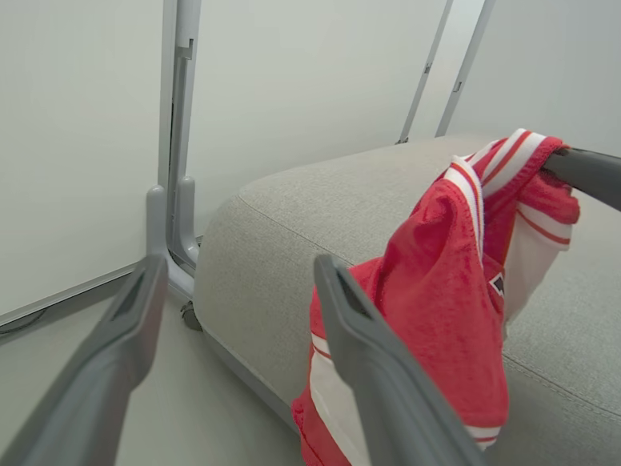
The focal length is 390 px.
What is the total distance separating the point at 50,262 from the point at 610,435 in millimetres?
726

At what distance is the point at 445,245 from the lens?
0.222 metres

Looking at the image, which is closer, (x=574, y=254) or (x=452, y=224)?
(x=452, y=224)

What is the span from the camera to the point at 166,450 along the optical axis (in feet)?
1.741

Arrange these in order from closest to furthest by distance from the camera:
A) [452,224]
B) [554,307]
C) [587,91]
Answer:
[452,224]
[554,307]
[587,91]

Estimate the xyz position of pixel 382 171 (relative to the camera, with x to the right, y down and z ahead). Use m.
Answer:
(0.111, -0.097, 0.646)

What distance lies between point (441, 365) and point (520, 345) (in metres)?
0.172

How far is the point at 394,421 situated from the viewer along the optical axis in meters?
0.062

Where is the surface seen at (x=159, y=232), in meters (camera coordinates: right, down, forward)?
(-0.309, -0.001, 0.769)

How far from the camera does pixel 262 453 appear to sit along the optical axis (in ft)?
1.856

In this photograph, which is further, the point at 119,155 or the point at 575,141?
the point at 575,141

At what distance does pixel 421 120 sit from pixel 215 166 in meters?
0.995

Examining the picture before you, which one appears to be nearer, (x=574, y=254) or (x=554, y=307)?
(x=554, y=307)

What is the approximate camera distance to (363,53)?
1094 mm

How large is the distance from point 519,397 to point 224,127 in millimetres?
682

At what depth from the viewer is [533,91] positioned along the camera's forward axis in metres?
1.295

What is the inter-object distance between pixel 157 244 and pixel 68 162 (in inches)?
10.46

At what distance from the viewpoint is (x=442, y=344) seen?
0.742ft

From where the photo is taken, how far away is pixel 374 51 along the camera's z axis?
1.136 m

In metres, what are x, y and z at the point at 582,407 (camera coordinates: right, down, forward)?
(0.214, 0.138, 0.331)

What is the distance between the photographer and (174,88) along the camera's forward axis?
26.29 inches

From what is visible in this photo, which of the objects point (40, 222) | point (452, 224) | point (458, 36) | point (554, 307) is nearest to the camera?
point (452, 224)

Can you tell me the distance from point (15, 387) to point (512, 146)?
0.713 metres
